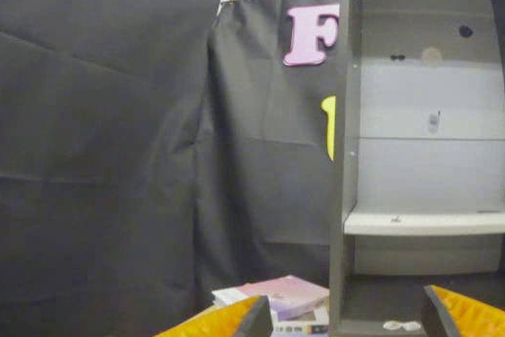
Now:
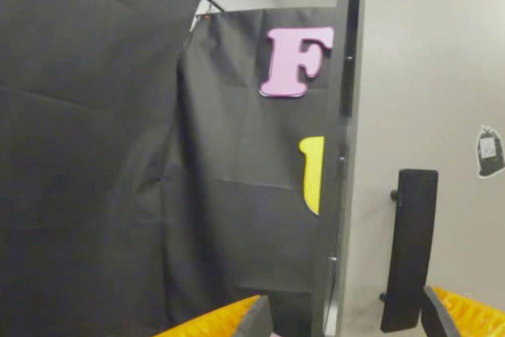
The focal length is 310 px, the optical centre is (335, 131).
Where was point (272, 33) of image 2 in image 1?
[292, 11]
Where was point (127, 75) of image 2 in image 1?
[163, 49]
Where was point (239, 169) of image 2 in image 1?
[267, 129]
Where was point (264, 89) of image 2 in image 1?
[287, 59]
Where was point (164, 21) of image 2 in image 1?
[194, 6]
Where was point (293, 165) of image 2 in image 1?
[317, 123]
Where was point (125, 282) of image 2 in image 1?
[156, 237]
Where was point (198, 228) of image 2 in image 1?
[229, 185]
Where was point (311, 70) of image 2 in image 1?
[328, 40]
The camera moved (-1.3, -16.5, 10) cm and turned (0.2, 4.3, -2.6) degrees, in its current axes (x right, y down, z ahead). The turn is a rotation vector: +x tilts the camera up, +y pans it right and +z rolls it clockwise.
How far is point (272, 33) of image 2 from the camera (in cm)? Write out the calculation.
Match in image 1: (292, 11)
Lens distortion: too large to triangulate
Depth ≈ 118.2 cm
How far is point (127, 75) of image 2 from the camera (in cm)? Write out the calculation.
Match in image 1: (163, 49)
Lens distortion: too large to triangulate
Depth ≈ 85.3 cm
